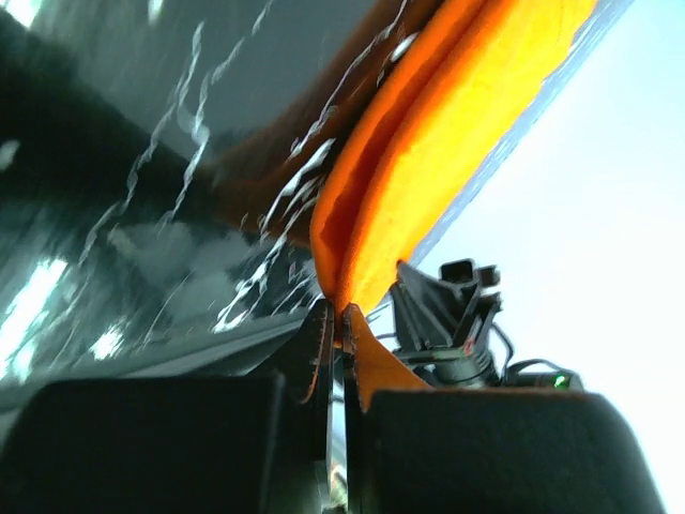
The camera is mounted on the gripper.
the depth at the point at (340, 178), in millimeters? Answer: Close to 141 millimeters.
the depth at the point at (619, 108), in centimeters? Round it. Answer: Approximately 70 centimeters.
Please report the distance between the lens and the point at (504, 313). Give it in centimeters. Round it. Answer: Looks like 74 centimeters.
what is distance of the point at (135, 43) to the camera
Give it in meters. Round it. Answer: The depth is 0.06 meters.
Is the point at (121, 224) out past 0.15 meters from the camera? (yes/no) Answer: no
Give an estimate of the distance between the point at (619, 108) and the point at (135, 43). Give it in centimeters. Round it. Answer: Roughly 84 centimeters in a straight line.
